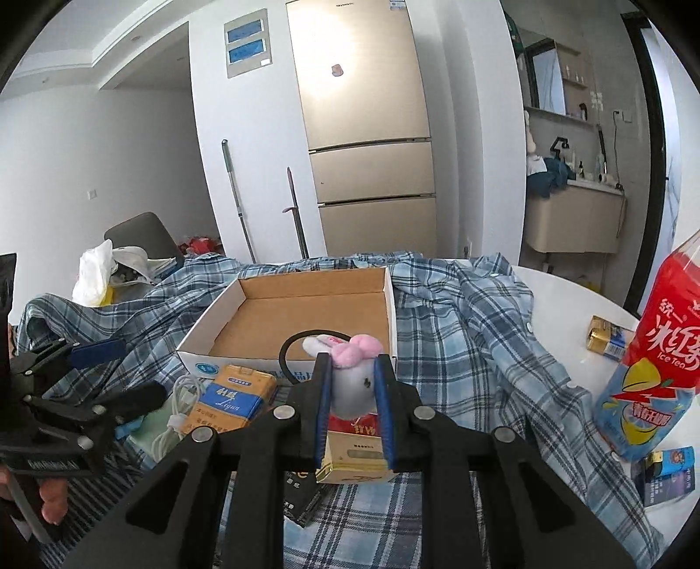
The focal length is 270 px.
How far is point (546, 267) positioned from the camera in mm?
1570

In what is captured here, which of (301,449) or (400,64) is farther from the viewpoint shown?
(400,64)

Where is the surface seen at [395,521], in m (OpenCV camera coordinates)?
(0.032, 0.157, 0.133)

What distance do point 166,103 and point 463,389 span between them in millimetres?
3907

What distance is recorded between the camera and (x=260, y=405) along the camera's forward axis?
205mm

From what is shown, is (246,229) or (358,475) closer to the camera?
(358,475)

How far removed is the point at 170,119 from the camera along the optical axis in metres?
2.267

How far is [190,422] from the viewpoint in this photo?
0.176m

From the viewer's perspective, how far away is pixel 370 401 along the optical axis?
0.375 ft

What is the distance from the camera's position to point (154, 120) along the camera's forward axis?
2.041 meters

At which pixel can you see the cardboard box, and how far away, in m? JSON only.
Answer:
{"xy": [306, 319], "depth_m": 0.361}

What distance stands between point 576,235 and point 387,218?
1.108 meters

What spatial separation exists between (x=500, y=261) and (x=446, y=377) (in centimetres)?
26.4

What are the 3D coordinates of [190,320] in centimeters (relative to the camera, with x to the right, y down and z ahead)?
(-26.2, 4.7, 38.9)

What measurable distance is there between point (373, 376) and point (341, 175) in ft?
3.652

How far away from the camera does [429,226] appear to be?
3.758ft

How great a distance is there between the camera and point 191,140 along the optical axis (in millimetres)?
2702

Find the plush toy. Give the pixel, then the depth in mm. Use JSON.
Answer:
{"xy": [350, 384], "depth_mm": 111}

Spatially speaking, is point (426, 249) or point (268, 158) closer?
point (426, 249)
